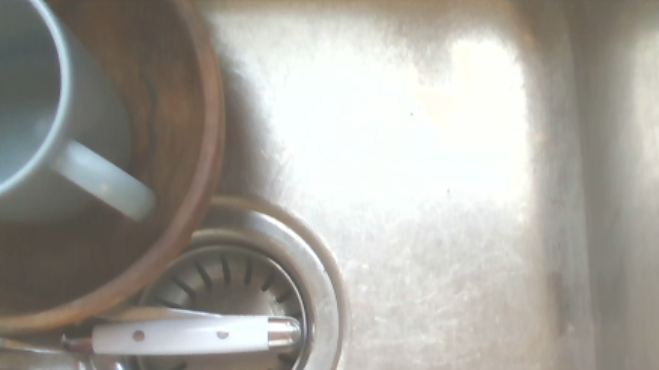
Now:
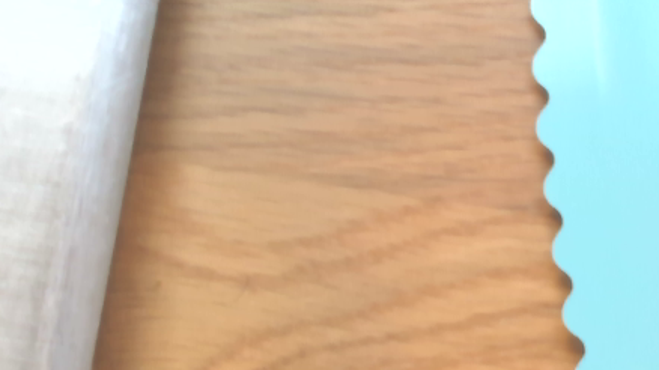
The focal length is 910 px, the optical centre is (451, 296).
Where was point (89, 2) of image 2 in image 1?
out of view
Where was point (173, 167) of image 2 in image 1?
out of view
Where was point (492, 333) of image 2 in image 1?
out of view
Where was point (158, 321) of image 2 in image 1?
out of view
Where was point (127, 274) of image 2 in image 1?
out of view
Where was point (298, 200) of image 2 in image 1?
out of view
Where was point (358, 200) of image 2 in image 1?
out of view
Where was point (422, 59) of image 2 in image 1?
out of view
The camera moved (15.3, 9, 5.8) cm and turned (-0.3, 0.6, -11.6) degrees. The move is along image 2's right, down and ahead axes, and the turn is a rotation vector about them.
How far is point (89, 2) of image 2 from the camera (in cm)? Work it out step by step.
Same point in image 1: out of view, so can't triangulate
Estimated depth ≈ 13.7 cm
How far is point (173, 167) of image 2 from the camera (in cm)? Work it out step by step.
Same point in image 1: out of view, so can't triangulate
Estimated depth ≈ 14.7 cm
